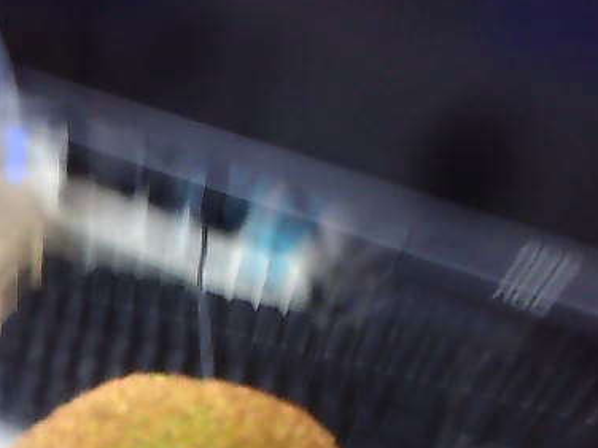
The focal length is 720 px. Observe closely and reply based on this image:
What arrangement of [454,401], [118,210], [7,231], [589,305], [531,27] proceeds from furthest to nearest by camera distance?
[118,210], [7,231], [454,401], [589,305], [531,27]

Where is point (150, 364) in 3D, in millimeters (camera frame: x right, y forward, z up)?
(-86, 410, -82)

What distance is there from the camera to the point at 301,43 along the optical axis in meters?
0.302

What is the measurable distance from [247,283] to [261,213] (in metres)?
0.077

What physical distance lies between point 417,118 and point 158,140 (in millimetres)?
160

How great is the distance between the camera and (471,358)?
390 mm

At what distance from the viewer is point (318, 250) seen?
1.595ft

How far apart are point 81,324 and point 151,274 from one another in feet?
0.179

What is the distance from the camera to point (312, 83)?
31.3 cm

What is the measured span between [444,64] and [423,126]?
0.098ft

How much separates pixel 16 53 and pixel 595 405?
36.4 cm

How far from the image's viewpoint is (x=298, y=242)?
49.3cm

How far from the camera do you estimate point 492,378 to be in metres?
0.381

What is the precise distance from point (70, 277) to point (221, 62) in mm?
205

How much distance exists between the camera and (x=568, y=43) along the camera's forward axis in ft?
0.805

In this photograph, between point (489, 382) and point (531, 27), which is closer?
point (531, 27)

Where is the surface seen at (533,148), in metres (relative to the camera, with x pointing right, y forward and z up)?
(0.085, 0.278, 0.027)

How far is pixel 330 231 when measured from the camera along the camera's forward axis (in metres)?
0.497

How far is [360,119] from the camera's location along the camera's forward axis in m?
0.313

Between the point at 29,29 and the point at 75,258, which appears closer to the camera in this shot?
the point at 29,29

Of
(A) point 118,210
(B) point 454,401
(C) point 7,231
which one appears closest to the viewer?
(B) point 454,401

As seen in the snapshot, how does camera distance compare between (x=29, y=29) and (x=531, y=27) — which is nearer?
(x=531, y=27)

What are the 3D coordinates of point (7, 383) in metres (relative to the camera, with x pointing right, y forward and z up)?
(-0.174, 0.414, -0.095)
